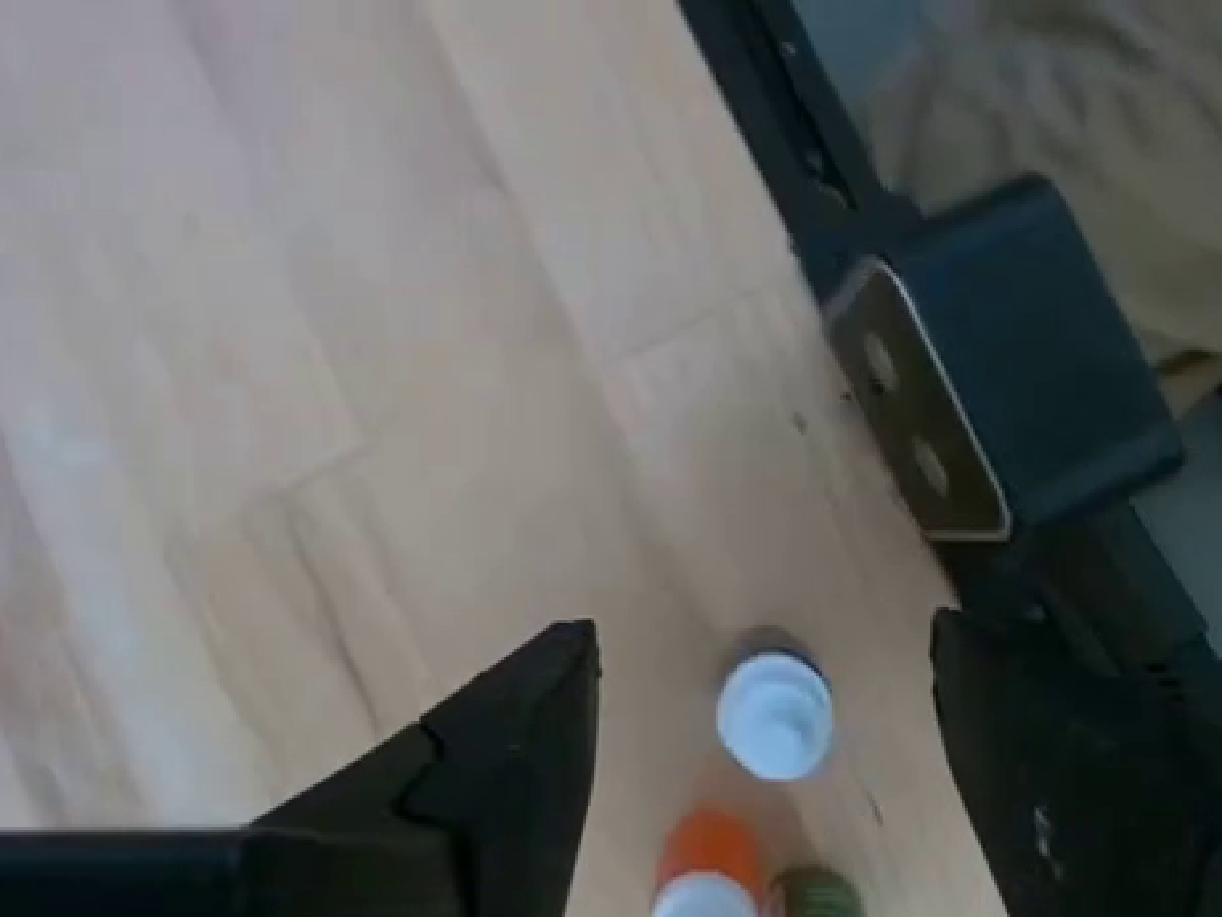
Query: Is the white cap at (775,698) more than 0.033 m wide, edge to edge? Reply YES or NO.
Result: NO
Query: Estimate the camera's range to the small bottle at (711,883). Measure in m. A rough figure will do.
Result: 0.13 m
